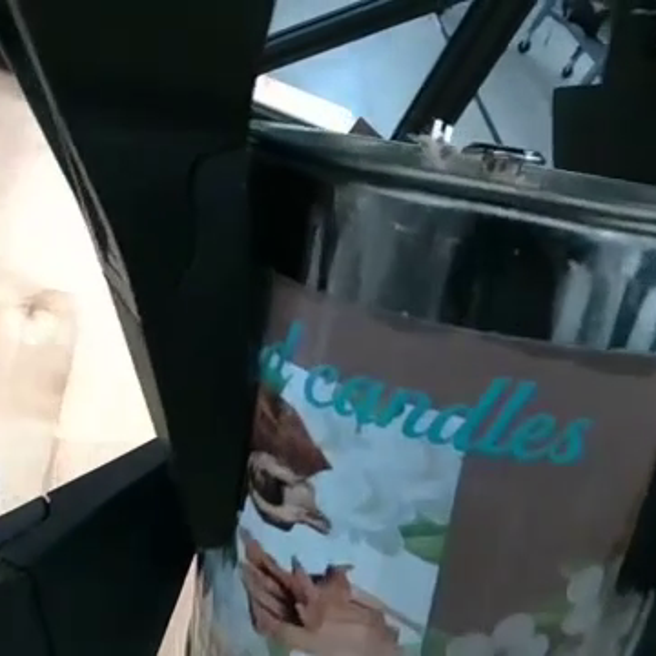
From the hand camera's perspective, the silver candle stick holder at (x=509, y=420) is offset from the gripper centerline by 3 cm up.
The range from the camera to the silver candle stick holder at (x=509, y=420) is 6 cm.
